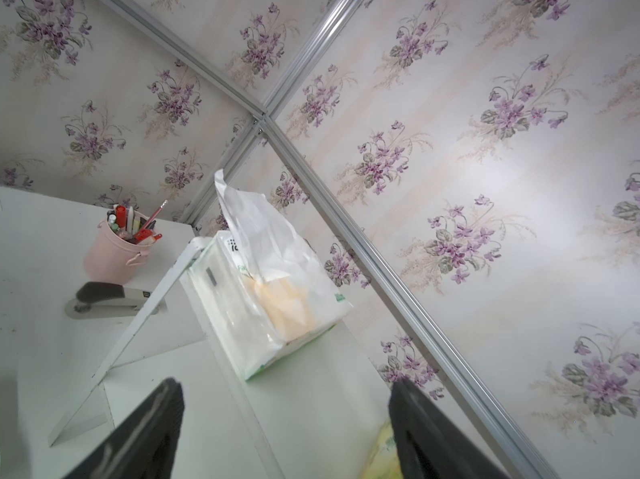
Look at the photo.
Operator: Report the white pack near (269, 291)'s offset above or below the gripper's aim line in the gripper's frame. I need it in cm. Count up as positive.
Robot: -2.9
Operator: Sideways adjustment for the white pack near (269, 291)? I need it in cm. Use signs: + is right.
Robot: -1.1
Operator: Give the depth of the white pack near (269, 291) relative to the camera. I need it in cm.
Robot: 19.2
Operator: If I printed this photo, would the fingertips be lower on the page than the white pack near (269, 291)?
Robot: yes
